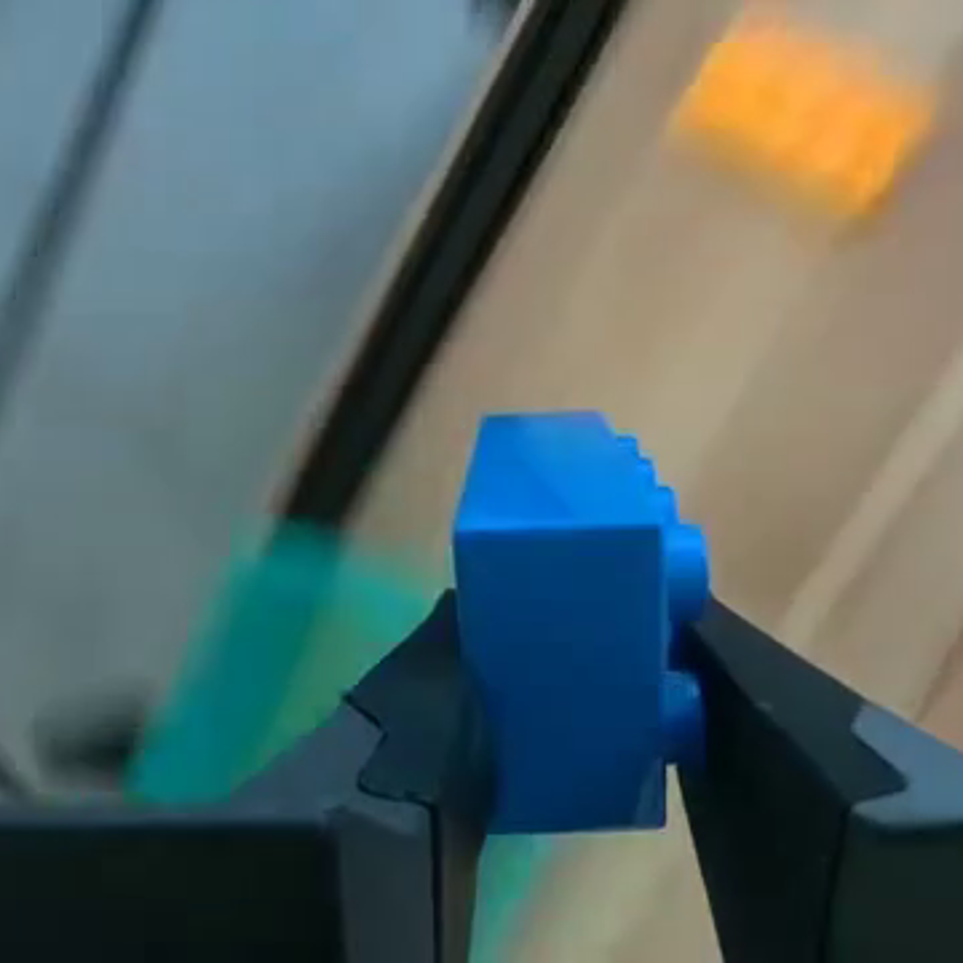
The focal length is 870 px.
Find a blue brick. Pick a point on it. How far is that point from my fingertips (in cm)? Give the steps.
Where the fingertips would meet: pixel (574, 643), depth ≈ 11.0 cm
Blue brick: pixel (565, 621), depth ≈ 8.5 cm
Forward = object depth - fingertip depth = 8.5 - 11.0 = -2.5 cm
Right of the fingertips ≈ -0.3 cm
Down from the fingertips ≈ -0.6 cm
Total distance = √(forward² + right² + down²) = √((-2.5)² + (-0.3)² + (-0.6)²) = 2.6 cm
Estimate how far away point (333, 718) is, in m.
0.073
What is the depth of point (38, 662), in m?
1.496
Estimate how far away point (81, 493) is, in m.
1.466
